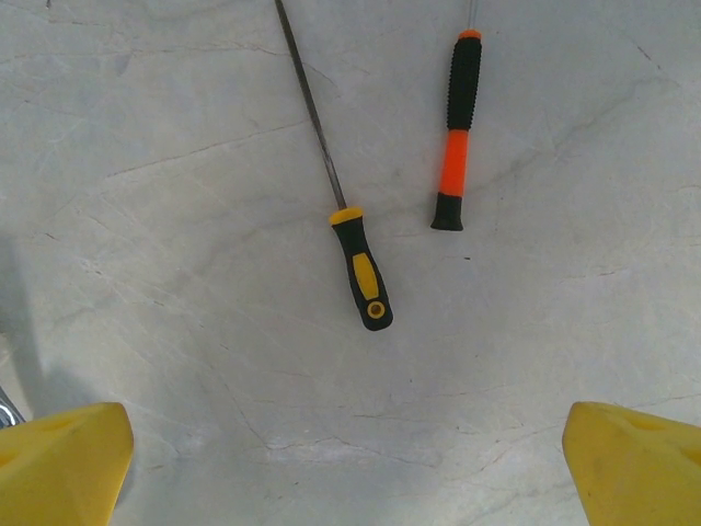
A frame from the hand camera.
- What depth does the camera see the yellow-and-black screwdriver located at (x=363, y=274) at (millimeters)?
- Close to 205 mm.
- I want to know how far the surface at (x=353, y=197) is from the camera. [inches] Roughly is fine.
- Roughly 8 in.
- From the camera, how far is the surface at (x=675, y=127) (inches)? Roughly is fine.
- Depth: 9 in.
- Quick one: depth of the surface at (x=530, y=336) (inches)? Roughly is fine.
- That's 9 in.
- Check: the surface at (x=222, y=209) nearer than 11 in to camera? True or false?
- true
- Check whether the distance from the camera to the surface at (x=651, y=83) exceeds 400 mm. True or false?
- false
